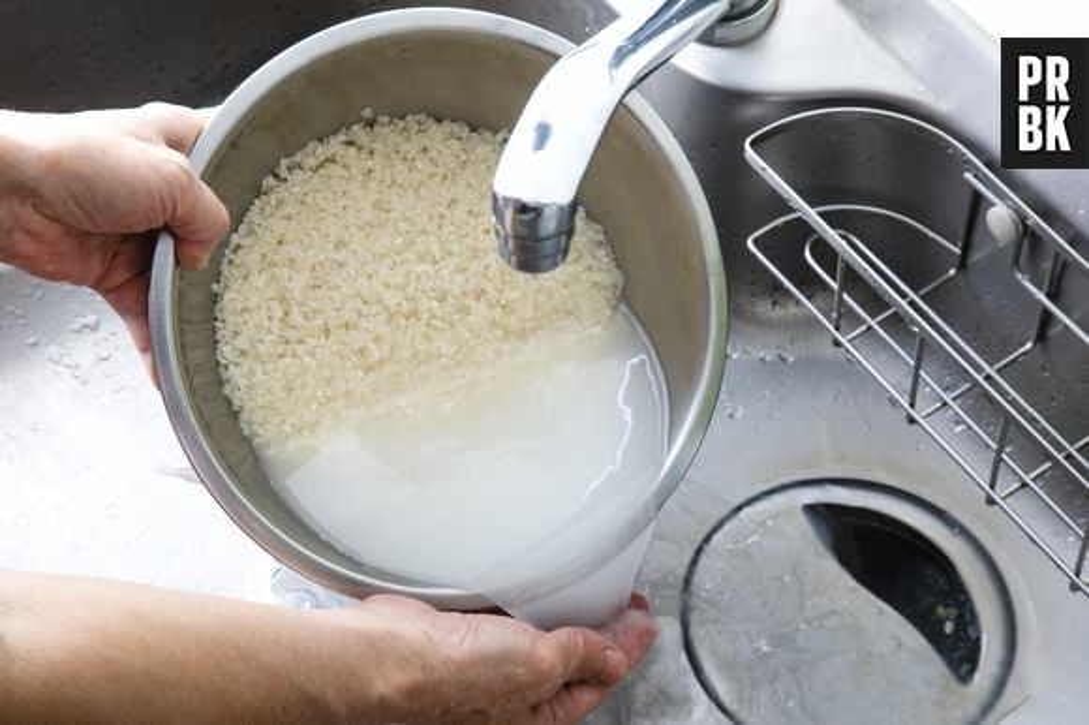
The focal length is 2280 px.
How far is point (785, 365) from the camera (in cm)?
116.7
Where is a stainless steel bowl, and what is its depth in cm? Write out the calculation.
Pixel: (483, 100)
Edges: (156, 342), (680, 156)
Size in the image = sqrt((680 - 156)^2 + (342 - 156)^2) = 556 px
Actual size: about 24.0 cm
Distance from the camera = focal length * actual size / size in the image = 2280 * 24.0 / 556 = 98.4 cm
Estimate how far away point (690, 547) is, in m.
1.123
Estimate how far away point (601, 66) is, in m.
0.850
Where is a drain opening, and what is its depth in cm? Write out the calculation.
Pixel: (905, 579)
Edges: (812, 504), (981, 652)
Size in the image = sqrt((981 - 812)^2 + (652 - 504)^2) = 225 px
Actual size: about 10.8 cm
Distance from the camera = focal length * actual size / size in the image = 2280 * 10.8 / 225 = 109.4 cm
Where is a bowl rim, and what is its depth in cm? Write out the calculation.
Pixel: (171, 335)
Edges: (205, 481), (639, 98)
Size in the image = sqrt((639 - 205)^2 + (481 - 98)^2) = 579 px
Actual size: about 23.8 cm
Distance from the camera = focal length * actual size / size in the image = 2280 * 23.8 / 579 = 93.7 cm
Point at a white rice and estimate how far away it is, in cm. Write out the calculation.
Pixel: (385, 282)
Edges: (216, 335), (592, 222)
Size in the image = sqrt((592 - 216)^2 + (335 - 222)^2) = 393 px
Actual size: about 17.1 cm
Distance from the camera = focal length * actual size / size in the image = 2280 * 17.1 / 393 = 99.2 cm
